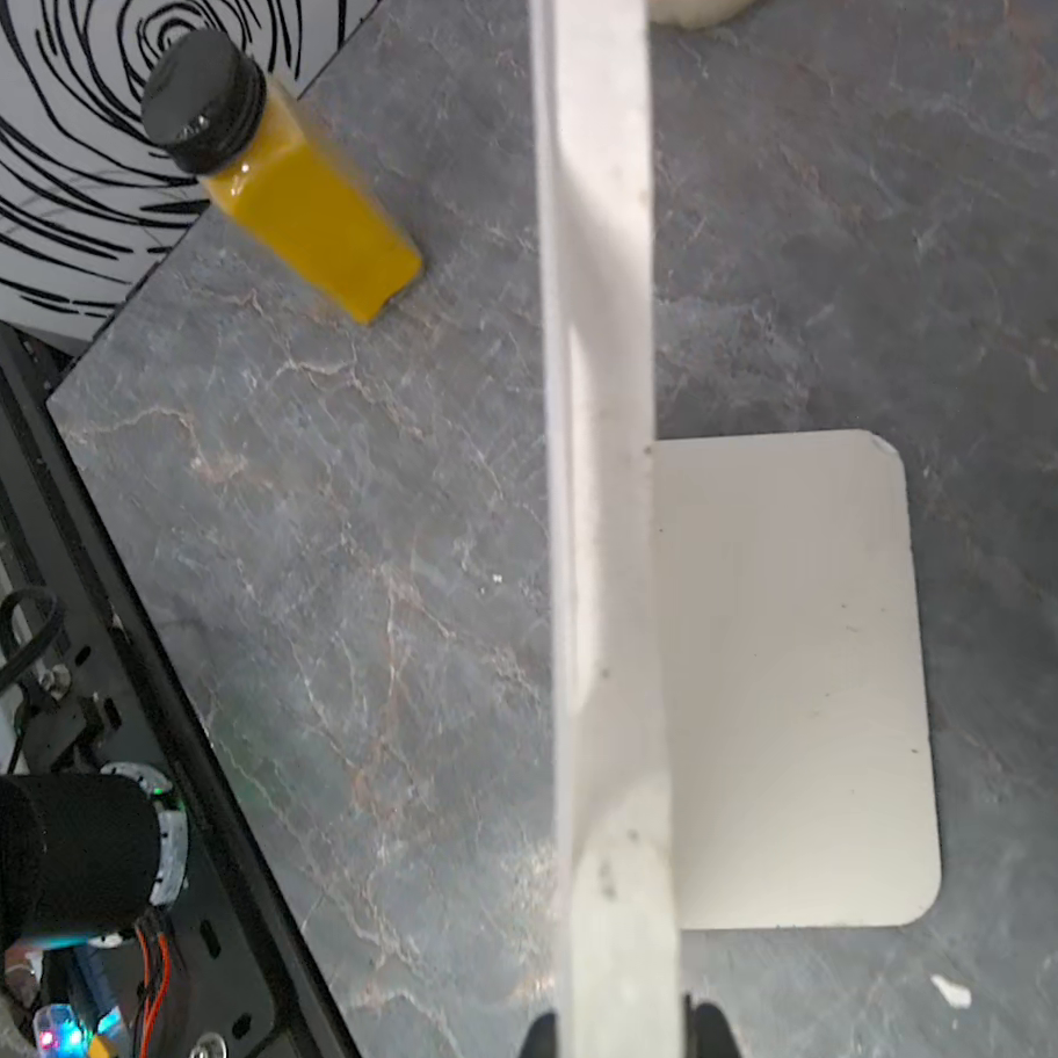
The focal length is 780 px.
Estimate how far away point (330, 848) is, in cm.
31.6
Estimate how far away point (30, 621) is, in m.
0.389
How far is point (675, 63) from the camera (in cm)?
32.4
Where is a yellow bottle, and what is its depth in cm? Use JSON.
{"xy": [223, 121], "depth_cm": 26.1}
